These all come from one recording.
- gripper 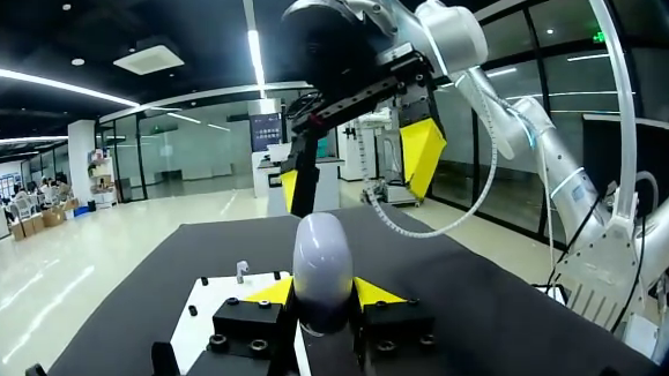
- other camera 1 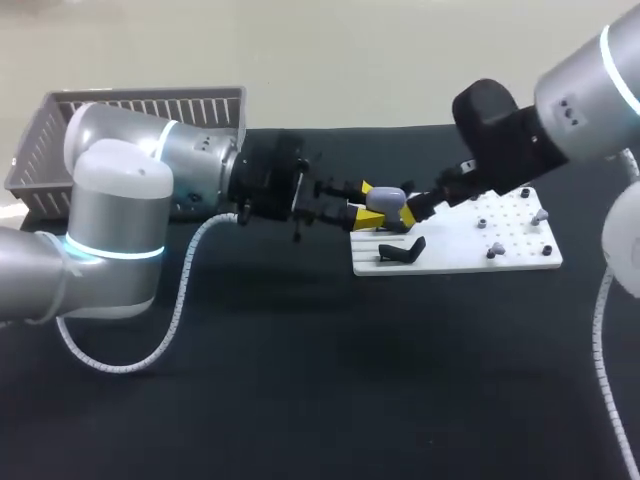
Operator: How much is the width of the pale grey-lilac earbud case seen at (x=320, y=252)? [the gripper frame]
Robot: 25mm or so.
